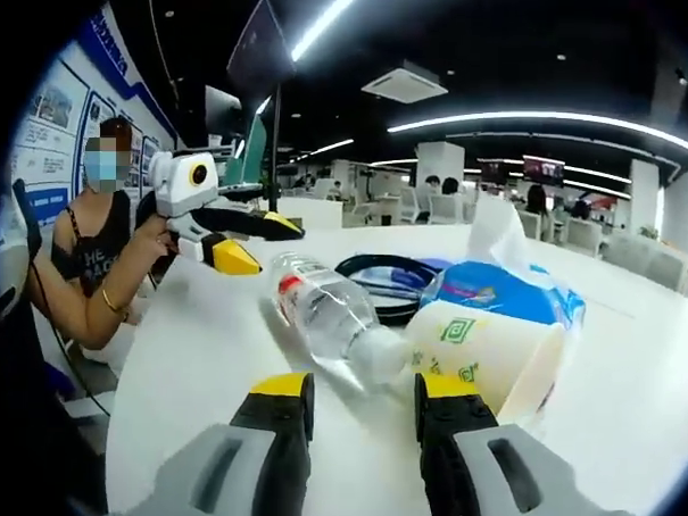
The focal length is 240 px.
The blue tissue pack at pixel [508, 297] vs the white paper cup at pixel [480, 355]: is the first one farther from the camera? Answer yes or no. yes
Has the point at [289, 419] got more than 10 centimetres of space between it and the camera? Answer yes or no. no
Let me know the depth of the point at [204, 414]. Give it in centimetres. About 10.8 centimetres from the camera.
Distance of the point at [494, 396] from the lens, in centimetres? Maybe 7.6 centimetres.
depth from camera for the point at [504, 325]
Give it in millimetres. Maybe 95 millimetres.
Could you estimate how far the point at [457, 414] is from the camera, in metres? Looks like 0.065 metres.
